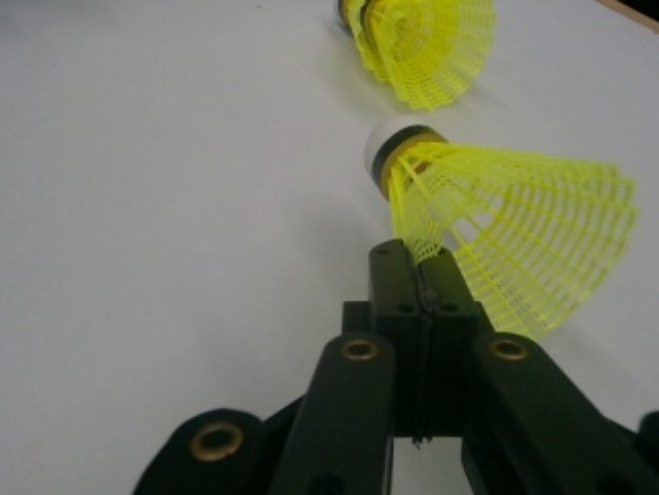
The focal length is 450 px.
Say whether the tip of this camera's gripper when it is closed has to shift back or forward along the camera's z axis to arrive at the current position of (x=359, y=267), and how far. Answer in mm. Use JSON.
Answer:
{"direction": "forward", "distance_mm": 54}

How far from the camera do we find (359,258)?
16.7cm

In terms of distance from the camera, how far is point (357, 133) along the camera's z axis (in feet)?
0.71

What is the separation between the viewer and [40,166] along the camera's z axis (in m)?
0.18

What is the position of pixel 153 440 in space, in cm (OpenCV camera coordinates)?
(-4.6, 5.1, 12.2)

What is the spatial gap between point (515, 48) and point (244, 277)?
0.26m

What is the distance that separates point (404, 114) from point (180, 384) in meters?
0.17

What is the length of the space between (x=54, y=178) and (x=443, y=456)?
169 millimetres

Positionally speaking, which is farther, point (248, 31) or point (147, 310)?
point (248, 31)

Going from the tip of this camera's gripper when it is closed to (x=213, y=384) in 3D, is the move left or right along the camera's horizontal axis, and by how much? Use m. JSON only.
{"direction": "left", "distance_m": 0.052}

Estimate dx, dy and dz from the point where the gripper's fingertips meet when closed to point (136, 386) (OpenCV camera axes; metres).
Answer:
(-0.072, 0.033, 0.020)

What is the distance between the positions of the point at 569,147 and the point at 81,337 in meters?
0.23

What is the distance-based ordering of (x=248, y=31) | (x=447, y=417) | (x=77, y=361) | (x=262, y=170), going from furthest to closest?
(x=248, y=31) > (x=262, y=170) > (x=77, y=361) > (x=447, y=417)

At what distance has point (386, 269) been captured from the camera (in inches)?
3.73

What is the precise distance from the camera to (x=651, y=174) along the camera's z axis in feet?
0.73

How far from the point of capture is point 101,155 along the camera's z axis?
0.620ft

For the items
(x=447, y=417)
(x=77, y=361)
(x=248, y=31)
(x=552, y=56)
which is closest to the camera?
(x=447, y=417)

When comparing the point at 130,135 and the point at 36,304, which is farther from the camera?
the point at 130,135

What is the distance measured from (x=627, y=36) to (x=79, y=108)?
0.39 m

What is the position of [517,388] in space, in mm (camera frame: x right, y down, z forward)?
(26, 20, 60)

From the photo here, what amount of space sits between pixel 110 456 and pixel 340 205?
11.4 cm

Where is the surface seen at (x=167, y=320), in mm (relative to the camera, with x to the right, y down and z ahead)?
(-50, 23, 144)

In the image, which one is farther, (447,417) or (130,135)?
(130,135)

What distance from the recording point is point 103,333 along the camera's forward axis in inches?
5.52

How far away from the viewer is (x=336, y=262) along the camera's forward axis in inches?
6.48

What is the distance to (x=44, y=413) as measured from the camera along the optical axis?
0.409 ft

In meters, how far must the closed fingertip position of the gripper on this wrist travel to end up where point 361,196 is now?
0.08
